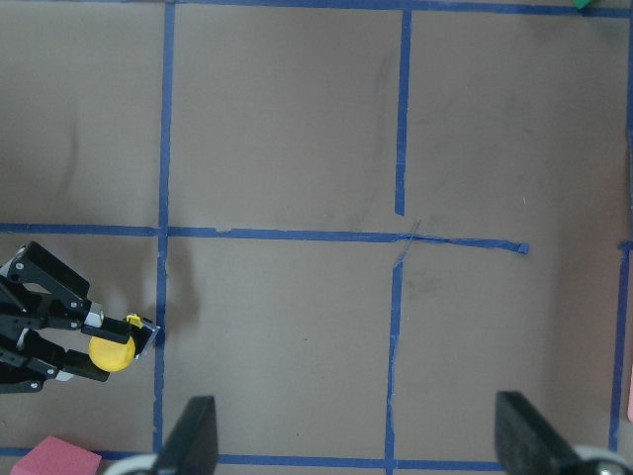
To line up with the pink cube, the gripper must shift left.
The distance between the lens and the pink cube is 455 millimetres.
